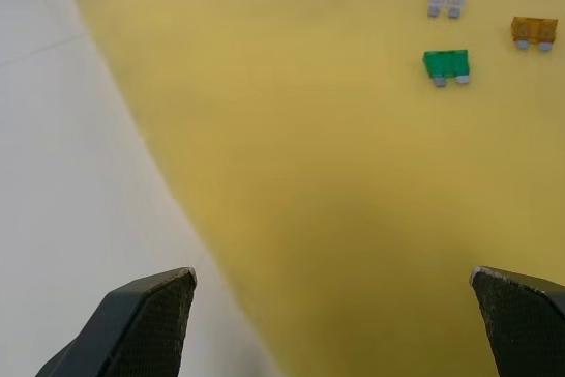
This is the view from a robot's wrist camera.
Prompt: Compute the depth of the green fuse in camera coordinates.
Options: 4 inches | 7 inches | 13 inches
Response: 7 inches

